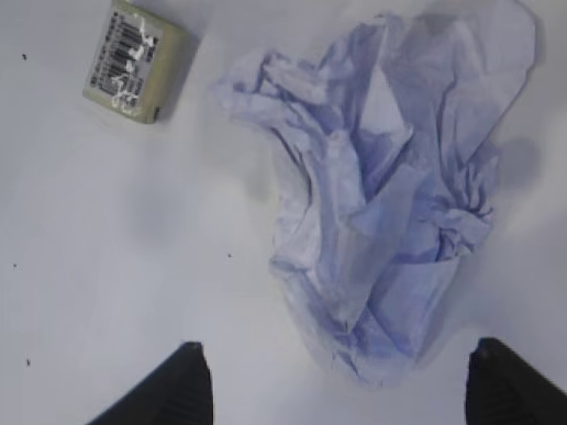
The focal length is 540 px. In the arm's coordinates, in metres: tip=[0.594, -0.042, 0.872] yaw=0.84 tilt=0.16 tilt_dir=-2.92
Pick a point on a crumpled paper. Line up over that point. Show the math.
Crumpled paper: pixel (389, 210)
Where the gripper would land: (346, 308)
Error right in the picture ≈ 0.011 m
Error up in the picture ≈ 0.028 m
Picture right, in the arm's axes = (cos(yaw), sin(yaw)) = (cos(0.84), sin(0.84)) = (0.667, 0.745)
Picture up, in the arm's axes = (-sin(yaw), cos(yaw)) = (-0.745, 0.667)
Move = error right × picture right + error up × picture up = 0.011 × (0.667, 0.745) + 0.028 × (-0.745, 0.667) = (-0.014, 0.027) m
New position = tip + move = (0.594, -0.042) + (-0.014, 0.027) = (0.580, -0.015) m
Distance to move = √((-0.014)² + 0.027²) = 0.030 m
Lined up to begin with (within 0.02 m)? 0.030 ≥ 0.02, so no
